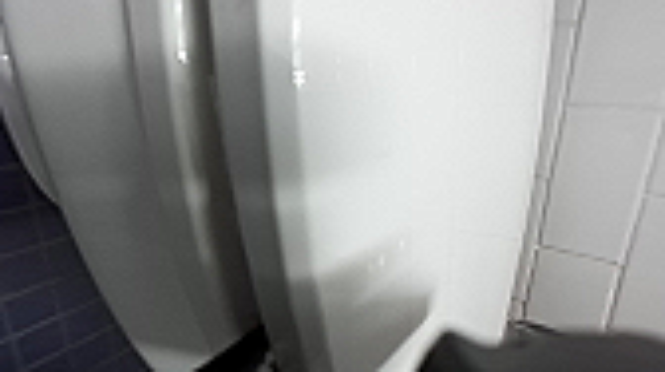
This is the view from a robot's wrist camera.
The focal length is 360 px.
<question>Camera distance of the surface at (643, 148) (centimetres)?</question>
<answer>From the viewpoint of this photo, the surface at (643, 148) is 33.1 cm away.</answer>
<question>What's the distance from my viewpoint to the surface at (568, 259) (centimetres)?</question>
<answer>The range from the camera to the surface at (568, 259) is 38.7 cm.</answer>
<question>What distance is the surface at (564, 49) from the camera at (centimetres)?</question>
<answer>The surface at (564, 49) sits 35.0 cm from the camera.</answer>
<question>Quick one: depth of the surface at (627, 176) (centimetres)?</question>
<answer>From the lens, the surface at (627, 176) is about 34.2 cm away.</answer>
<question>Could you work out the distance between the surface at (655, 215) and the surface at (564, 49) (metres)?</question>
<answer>Going straight from the surface at (655, 215) to the surface at (564, 49) covers 0.183 m.</answer>
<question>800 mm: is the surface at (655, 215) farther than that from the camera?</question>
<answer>no</answer>
